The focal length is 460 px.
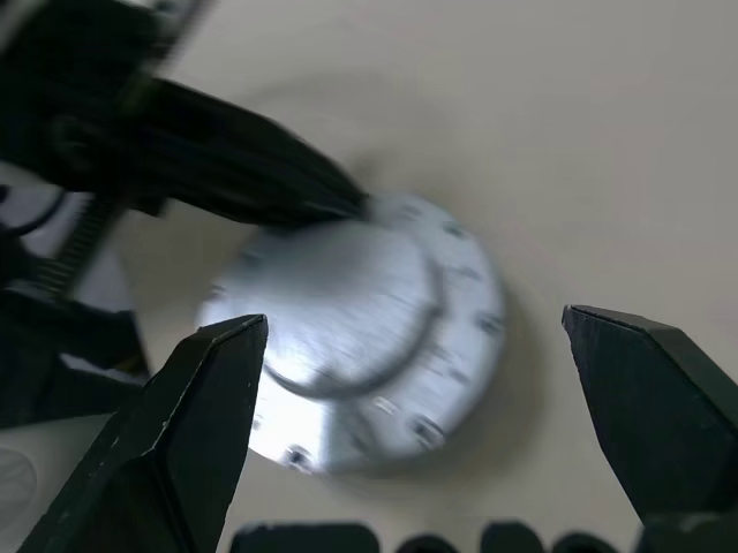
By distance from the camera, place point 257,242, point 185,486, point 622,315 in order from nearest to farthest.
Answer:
point 185,486 → point 622,315 → point 257,242

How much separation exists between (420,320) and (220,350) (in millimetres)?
72

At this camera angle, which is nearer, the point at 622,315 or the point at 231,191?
the point at 622,315

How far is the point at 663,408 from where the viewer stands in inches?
2.72

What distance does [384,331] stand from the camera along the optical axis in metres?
0.136

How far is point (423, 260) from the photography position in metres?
0.146

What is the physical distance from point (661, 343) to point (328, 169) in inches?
4.11

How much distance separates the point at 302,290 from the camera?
0.148m

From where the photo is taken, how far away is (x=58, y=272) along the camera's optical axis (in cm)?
12.4

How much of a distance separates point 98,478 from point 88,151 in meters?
0.101

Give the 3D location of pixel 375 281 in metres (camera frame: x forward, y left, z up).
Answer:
(0.144, -0.003, -0.001)

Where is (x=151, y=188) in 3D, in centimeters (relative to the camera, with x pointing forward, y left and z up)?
(13.6, 6.5, 2.8)

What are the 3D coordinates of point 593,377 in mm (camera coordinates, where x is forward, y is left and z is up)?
(88, -45, -19)

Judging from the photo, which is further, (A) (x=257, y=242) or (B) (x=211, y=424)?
(A) (x=257, y=242)

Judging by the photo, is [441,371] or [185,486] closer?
[185,486]

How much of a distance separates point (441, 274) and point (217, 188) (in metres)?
0.074

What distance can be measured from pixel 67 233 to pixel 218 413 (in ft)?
0.292

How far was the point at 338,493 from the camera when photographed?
15.4 centimetres

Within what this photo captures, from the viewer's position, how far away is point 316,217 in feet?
0.487

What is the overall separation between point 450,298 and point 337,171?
0.055 meters

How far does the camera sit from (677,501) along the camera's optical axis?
2.60 inches

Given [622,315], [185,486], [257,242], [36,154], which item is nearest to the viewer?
[185,486]

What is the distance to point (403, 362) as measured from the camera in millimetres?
133
